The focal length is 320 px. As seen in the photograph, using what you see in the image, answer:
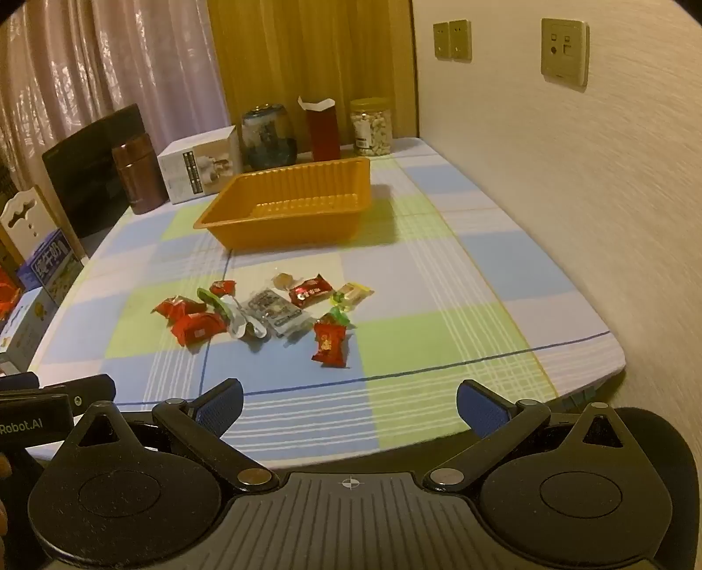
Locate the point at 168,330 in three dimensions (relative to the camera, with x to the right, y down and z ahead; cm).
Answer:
(-24.5, 3.7, 39.6)

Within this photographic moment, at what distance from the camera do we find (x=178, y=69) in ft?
3.912

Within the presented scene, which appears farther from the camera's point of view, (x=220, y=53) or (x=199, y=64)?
(x=199, y=64)

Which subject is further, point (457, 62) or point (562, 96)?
point (457, 62)

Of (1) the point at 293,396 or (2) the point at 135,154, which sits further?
(2) the point at 135,154

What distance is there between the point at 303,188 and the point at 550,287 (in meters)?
0.472

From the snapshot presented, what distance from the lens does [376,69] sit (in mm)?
709

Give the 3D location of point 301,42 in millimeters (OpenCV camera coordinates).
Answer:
(-122, -660, 631)

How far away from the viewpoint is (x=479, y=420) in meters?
0.106

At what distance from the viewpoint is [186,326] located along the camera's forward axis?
0.361 m

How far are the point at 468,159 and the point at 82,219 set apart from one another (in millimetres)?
1259

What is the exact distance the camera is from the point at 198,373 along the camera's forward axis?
1.119ft

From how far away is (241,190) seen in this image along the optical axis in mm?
606

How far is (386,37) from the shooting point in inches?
25.43

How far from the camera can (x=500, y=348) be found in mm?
319

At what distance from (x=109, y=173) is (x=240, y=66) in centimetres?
56.3

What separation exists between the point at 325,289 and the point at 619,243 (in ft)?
1.189

